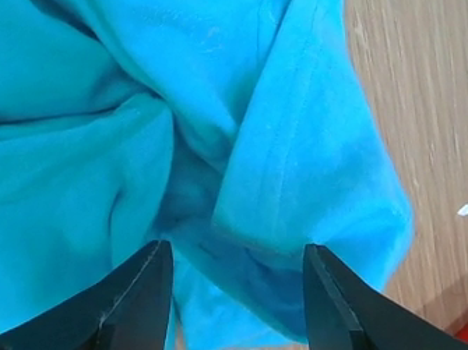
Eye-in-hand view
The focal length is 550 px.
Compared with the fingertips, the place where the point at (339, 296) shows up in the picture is lower.
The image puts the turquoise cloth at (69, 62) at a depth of 17.2 centimeters.
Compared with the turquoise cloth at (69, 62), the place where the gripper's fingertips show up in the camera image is lower.
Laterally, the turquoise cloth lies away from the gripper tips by 5.3 centimeters left.
